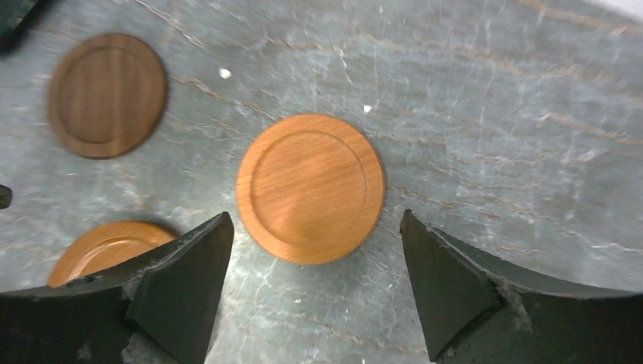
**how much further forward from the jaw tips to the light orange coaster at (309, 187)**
Approximately 40 mm.

